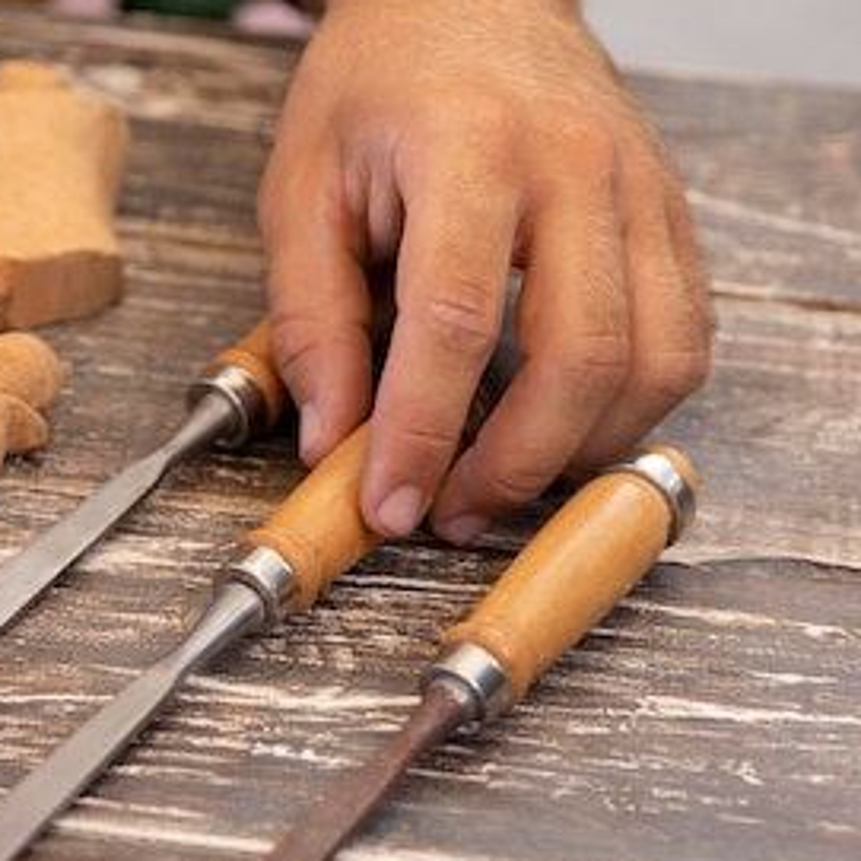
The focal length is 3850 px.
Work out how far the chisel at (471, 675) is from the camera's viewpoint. about 849 millimeters
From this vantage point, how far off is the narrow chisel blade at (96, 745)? about 836 millimeters
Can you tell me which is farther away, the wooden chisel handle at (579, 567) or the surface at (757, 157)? the surface at (757, 157)
